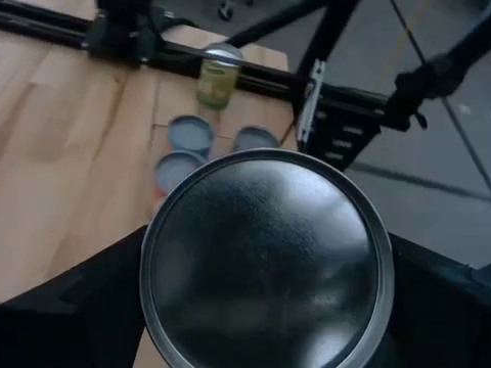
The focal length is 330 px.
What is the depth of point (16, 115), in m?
0.504
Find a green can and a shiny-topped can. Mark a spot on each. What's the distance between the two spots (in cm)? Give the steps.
Green can: pixel (218, 76), depth ≈ 57.0 cm
Shiny-topped can: pixel (268, 274), depth ≈ 8.7 cm
Difference across the image ≈ 21.8 cm
Depth difference = 57.0 - 8.7 = 48.3 cm
Distance = √(difference across the image² + depth difference²) = √(21.8² + 48.3²) = 53.0 cm
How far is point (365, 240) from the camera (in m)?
0.089
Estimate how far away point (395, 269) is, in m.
0.087
